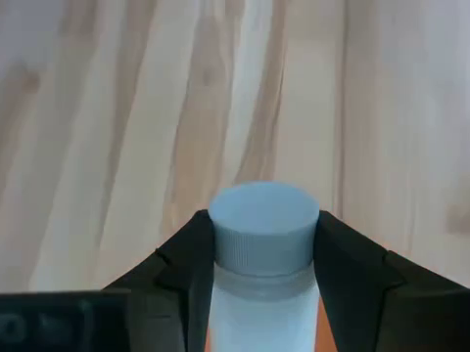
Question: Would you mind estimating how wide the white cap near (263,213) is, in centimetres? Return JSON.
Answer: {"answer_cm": 2.9}

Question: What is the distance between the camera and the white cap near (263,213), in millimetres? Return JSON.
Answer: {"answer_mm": 98}

